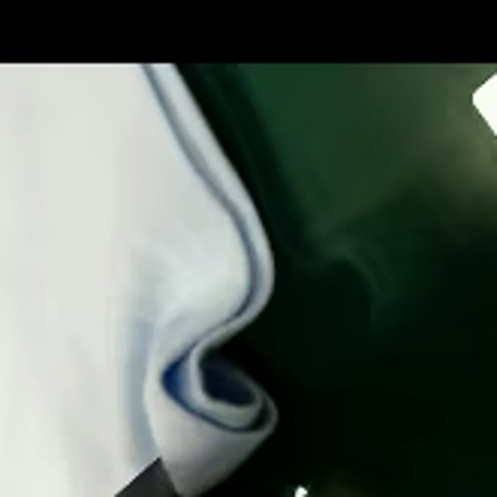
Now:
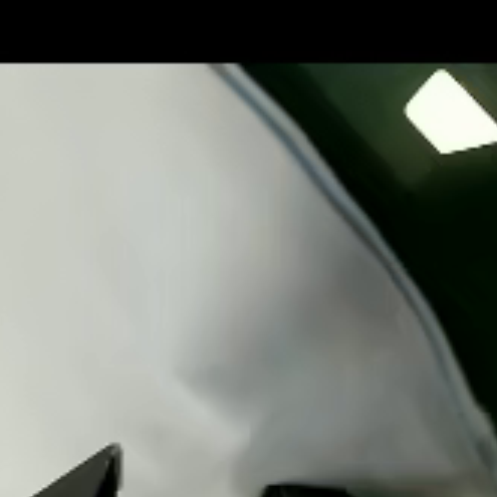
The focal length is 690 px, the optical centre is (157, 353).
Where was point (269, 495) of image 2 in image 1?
on the gripper
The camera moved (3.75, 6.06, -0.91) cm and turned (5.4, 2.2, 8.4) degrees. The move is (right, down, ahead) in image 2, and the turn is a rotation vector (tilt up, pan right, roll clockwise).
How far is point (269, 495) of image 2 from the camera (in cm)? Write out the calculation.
In image 1: it moves with the camera, so can't triangulate
Depth: about 15.5 cm
